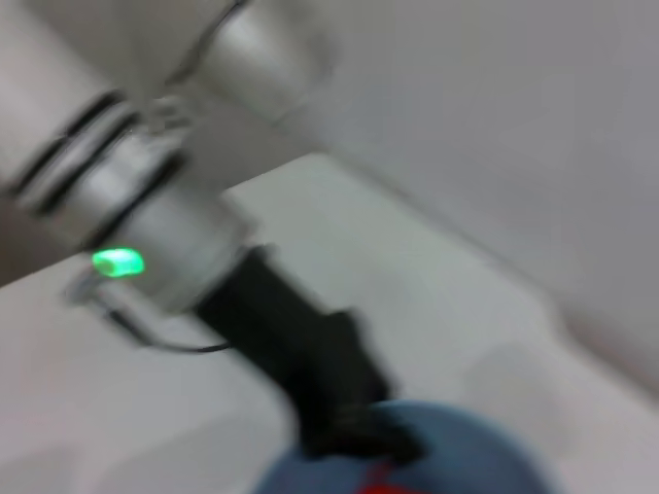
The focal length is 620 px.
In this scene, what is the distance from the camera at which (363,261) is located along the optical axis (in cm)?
61.1

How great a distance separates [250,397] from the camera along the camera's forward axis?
0.480 metres

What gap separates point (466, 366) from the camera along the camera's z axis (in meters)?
0.495

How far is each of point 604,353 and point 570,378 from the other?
0.058 metres

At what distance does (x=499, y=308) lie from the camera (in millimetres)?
543

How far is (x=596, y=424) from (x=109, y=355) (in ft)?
1.292

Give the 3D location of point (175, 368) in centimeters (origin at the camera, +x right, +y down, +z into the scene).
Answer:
(-13.2, 9.9, 51.5)

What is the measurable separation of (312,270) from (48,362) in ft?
0.809

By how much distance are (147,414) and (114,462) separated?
43 mm

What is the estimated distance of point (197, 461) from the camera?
44.1cm

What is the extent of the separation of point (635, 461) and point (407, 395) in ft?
0.532

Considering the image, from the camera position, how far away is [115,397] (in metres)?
0.501

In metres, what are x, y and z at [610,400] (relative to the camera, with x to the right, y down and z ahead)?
(0.203, 0.113, 0.467)

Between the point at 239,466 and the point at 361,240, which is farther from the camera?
the point at 361,240

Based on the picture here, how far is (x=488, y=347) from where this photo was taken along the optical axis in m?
0.509

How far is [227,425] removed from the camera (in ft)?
1.514

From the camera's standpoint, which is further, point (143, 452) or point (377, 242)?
point (377, 242)

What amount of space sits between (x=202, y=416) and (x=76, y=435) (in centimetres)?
9.7

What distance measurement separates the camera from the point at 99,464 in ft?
1.484

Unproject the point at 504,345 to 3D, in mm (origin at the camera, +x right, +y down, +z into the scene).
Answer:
(136, 79, 510)
